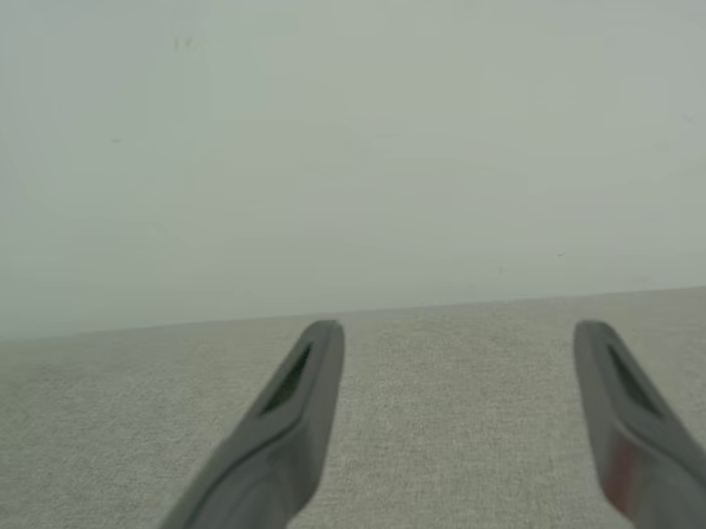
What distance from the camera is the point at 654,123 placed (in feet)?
1.88

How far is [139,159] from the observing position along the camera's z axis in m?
0.71

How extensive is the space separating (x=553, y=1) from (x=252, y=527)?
60.2 centimetres

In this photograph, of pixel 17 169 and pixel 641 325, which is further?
pixel 17 169

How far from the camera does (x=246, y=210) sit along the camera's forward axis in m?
0.70

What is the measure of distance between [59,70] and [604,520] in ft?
2.30

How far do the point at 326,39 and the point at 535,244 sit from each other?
12.18 inches

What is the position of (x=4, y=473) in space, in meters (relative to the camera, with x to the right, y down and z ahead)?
(-0.209, 0.127, 0.374)

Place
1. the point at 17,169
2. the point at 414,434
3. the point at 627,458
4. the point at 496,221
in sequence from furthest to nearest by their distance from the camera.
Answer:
1. the point at 17,169
2. the point at 496,221
3. the point at 414,434
4. the point at 627,458

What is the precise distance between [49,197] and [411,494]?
637 mm

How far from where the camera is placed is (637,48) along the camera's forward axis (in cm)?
55.4

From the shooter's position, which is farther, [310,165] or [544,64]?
[310,165]

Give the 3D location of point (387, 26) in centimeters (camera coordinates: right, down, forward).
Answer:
(3.6, -23.8, 60.1)

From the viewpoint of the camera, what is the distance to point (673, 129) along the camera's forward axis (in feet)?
1.87

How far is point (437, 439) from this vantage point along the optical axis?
1.050ft

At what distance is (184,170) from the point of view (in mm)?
704

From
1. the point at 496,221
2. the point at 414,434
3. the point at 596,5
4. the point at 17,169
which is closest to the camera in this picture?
the point at 414,434

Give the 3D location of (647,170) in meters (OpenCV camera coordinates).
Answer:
(0.313, -0.103, 0.589)

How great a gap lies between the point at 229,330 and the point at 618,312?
334 mm

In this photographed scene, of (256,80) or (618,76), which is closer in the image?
(618,76)

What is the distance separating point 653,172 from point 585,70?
0.13 metres

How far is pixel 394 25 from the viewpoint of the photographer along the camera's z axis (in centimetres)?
59.9

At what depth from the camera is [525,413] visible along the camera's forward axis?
32.8 cm
